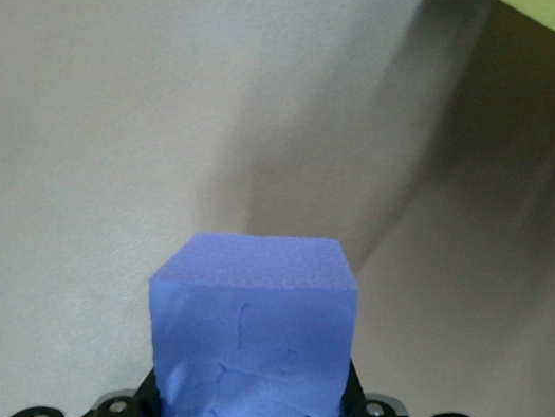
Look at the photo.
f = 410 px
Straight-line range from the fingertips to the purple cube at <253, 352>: 5.3 centimeters.
